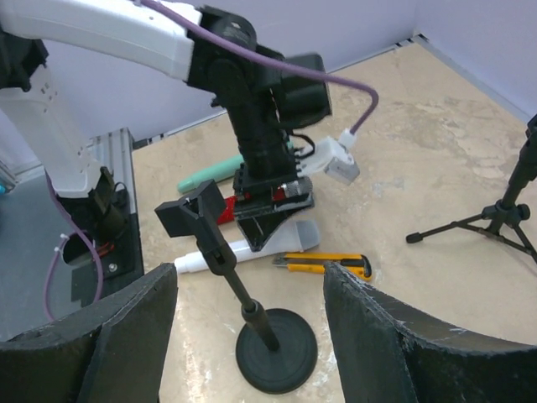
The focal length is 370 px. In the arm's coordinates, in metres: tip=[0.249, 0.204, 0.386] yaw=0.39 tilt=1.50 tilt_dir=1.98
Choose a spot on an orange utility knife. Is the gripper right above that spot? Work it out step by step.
Orange utility knife: pixel (299, 262)
Going straight down, the gripper lands: below the picture
Gap right in the picture ≈ -0.006 m
Gap up in the picture ≈ 0.210 m
Picture right, in the arm's axes = (cos(yaw), sin(yaw)) = (cos(0.39), sin(0.39)) = (0.925, 0.380)
Picture up, in the arm's axes = (-sin(yaw), cos(yaw)) = (-0.380, 0.925)
Move = gap right · picture right + gap up · picture up = -0.006 · (0.925, 0.380) + 0.210 · (-0.380, 0.925) = (-0.085, 0.192) m
Goal = tip + move = (0.249, 0.204) + (-0.085, 0.192) = (0.164, 0.396) m
Length of the move = √((-0.085)² + 0.192²) = 0.210 m
Lined up (within 0.02 m)? 0.210 ≥ 0.02, so no
